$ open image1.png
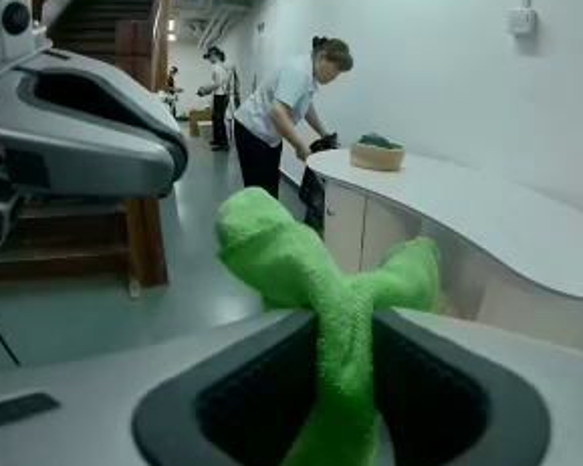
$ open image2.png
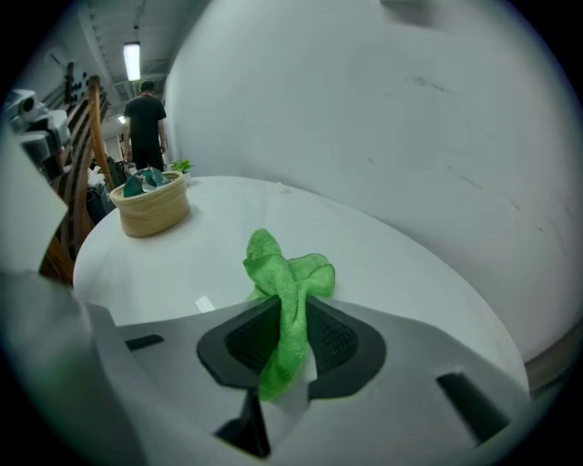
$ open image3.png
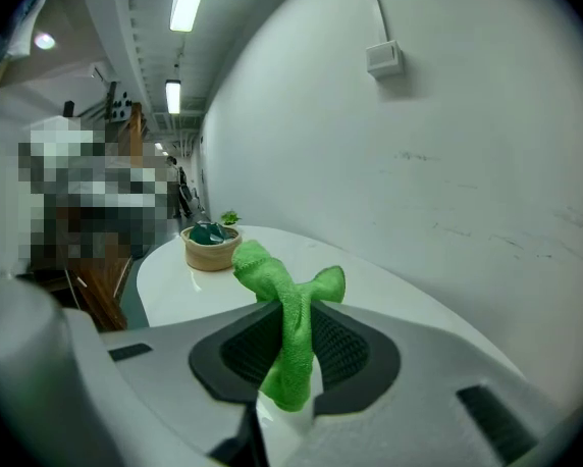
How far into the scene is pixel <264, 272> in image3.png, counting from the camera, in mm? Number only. 122
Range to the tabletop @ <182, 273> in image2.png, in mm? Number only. 151
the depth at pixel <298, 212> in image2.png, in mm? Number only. 300
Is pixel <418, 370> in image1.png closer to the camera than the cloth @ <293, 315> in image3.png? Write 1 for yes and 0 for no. 1
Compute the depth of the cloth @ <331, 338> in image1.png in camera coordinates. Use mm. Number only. 112
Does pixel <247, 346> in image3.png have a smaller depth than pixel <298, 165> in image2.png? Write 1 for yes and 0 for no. 1
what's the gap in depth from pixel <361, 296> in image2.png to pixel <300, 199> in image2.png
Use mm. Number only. 201
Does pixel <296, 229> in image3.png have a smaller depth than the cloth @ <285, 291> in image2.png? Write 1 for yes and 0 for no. 0
